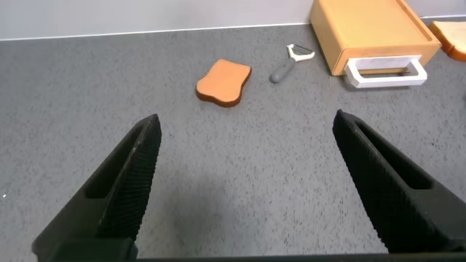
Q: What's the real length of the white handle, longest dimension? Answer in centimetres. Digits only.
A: 15.3
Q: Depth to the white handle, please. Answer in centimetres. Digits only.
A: 48.3
